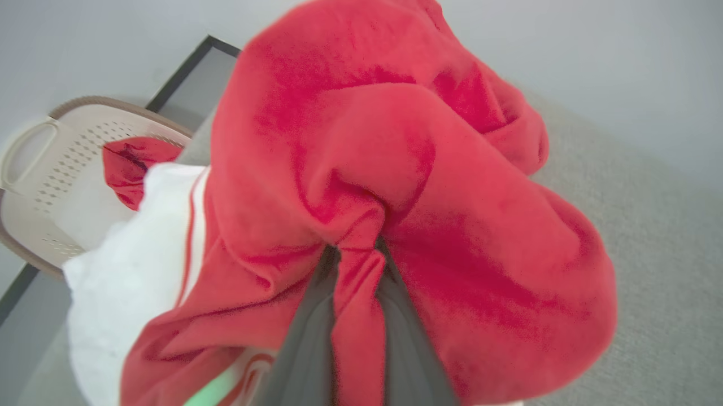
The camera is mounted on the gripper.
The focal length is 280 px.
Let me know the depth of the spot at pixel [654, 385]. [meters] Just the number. 0.154
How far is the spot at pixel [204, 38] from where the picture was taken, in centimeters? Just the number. 62.0
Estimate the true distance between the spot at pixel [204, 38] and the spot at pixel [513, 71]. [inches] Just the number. 25.9
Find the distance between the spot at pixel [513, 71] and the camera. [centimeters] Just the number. 33.6
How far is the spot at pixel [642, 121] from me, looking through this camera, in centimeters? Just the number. 31.0
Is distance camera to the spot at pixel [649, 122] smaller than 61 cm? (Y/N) Y
